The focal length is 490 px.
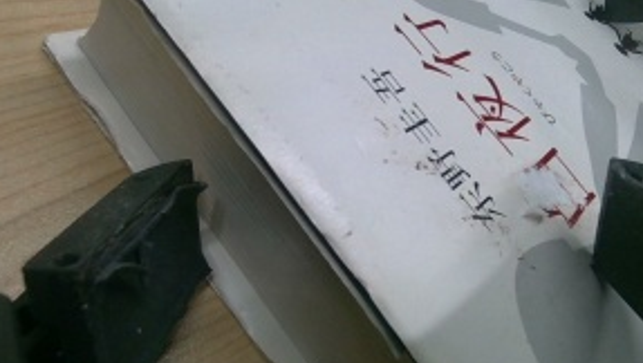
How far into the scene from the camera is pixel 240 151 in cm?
8.0

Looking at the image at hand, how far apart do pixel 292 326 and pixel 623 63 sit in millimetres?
148

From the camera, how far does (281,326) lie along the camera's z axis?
0.10 metres

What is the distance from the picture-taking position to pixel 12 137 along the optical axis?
0.10 meters

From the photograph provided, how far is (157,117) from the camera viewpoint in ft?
0.31

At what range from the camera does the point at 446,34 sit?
0.11 m

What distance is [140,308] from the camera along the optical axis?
0.07 metres

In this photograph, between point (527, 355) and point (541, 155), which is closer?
point (527, 355)

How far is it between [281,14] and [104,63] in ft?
0.16

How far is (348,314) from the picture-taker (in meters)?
0.08

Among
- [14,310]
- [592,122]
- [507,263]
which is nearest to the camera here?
[14,310]

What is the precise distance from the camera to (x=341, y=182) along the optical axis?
75 millimetres

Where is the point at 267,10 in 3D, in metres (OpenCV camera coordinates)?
(-0.009, -0.031, 0.086)

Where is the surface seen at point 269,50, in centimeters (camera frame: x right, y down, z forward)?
(-0.9, -2.2, 8.1)

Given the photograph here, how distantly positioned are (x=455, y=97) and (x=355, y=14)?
0.03 metres

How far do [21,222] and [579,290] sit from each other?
10.5cm

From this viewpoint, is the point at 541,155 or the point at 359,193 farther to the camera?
the point at 541,155

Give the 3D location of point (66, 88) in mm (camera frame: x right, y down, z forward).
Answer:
(-58, -21, 113)

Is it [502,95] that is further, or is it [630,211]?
[502,95]

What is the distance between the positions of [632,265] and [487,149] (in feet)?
0.11

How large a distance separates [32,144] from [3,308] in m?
0.05

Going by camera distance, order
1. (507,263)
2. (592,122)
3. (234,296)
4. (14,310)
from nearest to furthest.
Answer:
(14,310) < (507,263) < (234,296) < (592,122)

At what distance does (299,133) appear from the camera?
7.6cm
